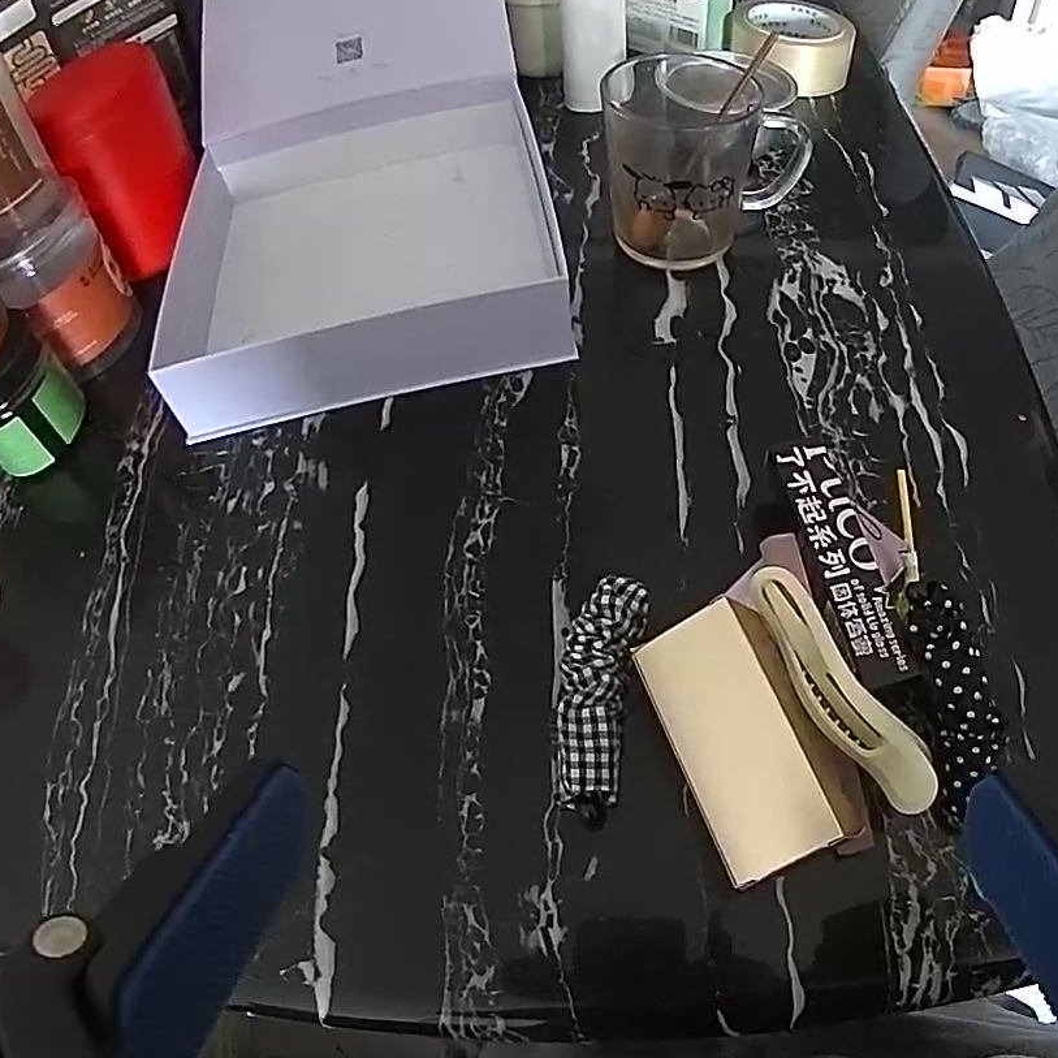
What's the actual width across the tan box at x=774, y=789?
4.8 centimeters

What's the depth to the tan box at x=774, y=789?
26.6 centimeters

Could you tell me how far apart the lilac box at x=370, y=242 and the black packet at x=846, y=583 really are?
35.9 centimeters

